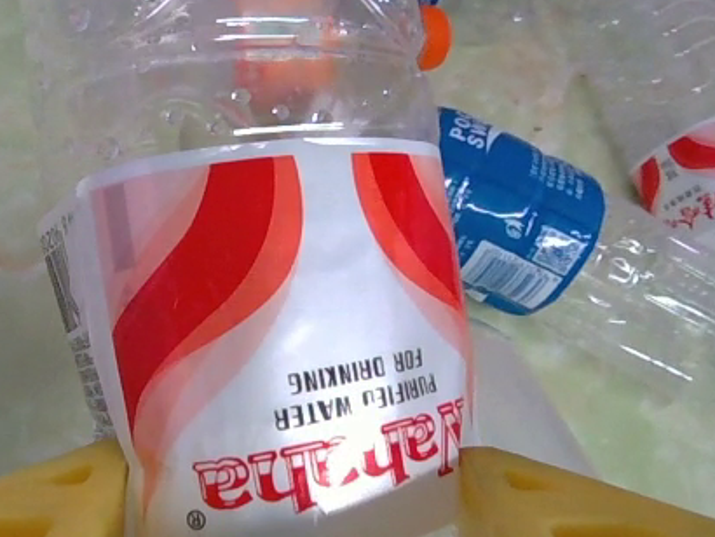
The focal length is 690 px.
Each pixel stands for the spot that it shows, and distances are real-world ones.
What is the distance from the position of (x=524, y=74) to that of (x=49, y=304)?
0.898 feet

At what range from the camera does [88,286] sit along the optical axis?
0.082m

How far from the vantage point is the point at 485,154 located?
247 mm

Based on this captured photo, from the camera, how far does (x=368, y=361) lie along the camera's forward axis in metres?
0.082

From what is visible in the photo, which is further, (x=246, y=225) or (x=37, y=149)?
(x=37, y=149)

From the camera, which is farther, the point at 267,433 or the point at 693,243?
the point at 693,243

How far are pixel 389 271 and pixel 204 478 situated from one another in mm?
32

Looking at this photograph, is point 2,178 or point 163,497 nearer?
point 163,497

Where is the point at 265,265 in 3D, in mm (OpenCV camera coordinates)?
(-11, 0, 78)

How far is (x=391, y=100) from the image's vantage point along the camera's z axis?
9.2cm

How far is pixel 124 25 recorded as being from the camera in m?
0.086

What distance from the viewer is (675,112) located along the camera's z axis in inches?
13.33

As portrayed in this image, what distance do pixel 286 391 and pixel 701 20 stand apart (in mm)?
353

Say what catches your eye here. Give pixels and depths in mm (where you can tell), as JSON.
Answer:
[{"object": "blue-labelled bottle", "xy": [518, 215], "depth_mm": 245}, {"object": "red-labelled bottle", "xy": [272, 330], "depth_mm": 78}, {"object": "orange cap", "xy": [436, 35]}]

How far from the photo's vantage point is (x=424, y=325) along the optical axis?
8.7 centimetres

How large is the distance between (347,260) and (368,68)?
0.088 feet

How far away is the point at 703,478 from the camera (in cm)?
30.8

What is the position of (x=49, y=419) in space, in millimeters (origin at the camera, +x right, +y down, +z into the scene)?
(-97, 47, 210)
